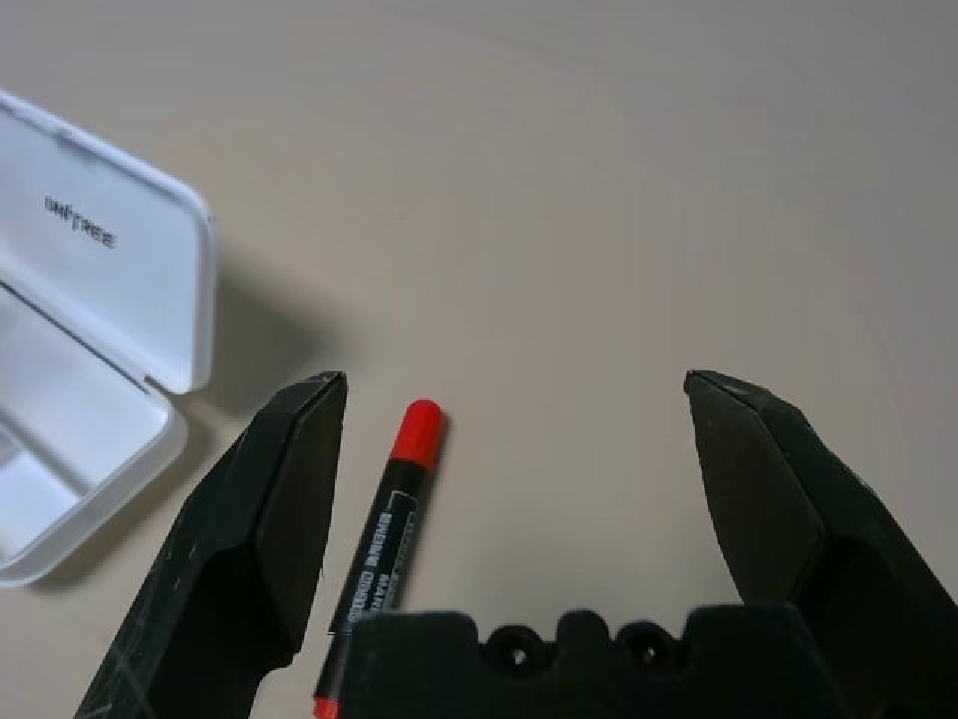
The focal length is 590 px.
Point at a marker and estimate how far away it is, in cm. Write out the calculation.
Pixel: (380, 554)
Endpoints: (355, 554), (408, 572)
Apparent size = √((408 - 355)² + (572 - 554)²) = 56 px
Physical size ≈ 2.2 cm
Depth = focal length × physical size / apparent size = 590 × 2.2 / 56 = 23.2 cm
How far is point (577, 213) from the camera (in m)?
0.339
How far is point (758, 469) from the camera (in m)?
0.093
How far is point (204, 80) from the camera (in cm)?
43.8
